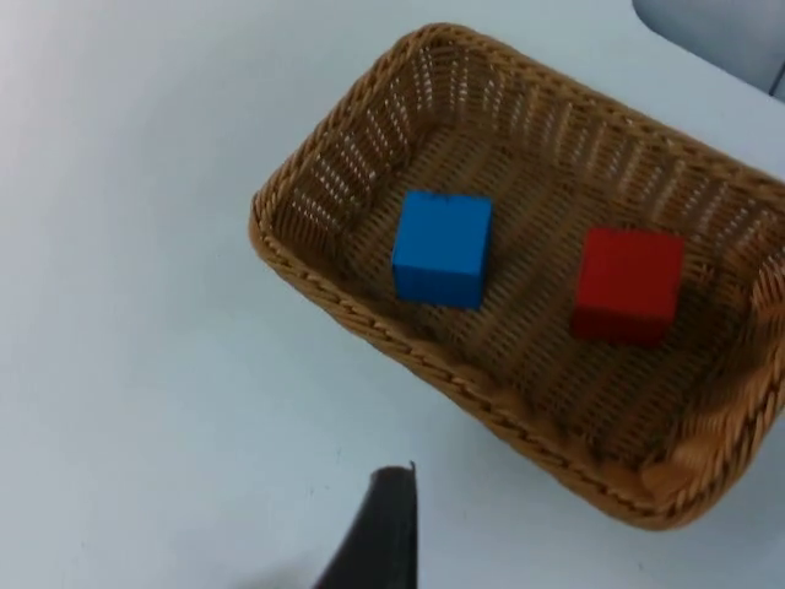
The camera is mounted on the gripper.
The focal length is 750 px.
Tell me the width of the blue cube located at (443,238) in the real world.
51 mm.

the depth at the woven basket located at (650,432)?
408 mm.

